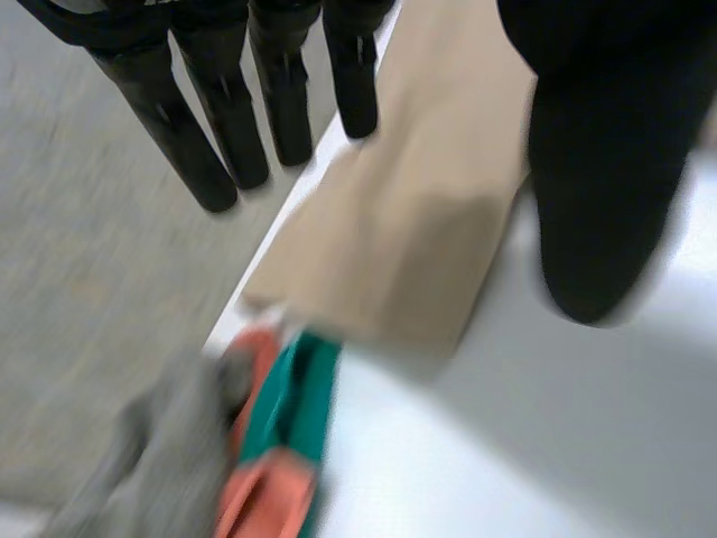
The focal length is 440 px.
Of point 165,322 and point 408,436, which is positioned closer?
point 408,436

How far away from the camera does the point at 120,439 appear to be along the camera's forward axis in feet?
1.07

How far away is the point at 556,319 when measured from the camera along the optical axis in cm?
18.1

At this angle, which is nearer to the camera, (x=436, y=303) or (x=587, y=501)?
(x=587, y=501)

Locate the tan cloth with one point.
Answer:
(415,224)

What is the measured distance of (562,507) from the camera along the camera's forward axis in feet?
0.48

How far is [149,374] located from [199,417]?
31.2cm

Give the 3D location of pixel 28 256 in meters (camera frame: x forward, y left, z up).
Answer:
(0.480, 0.364, 0.018)

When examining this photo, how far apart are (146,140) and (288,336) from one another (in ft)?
1.07

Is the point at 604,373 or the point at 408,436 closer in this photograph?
the point at 604,373

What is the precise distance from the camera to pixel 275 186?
59.8cm

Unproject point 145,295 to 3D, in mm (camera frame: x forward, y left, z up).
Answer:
(540, 264, -28)

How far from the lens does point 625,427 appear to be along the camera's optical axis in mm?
144

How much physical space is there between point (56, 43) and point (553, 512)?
60.1 centimetres

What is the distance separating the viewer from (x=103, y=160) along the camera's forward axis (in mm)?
500

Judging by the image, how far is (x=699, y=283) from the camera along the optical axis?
5.93 inches

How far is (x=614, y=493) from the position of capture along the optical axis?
0.14 meters

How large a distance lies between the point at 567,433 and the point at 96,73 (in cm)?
56.8
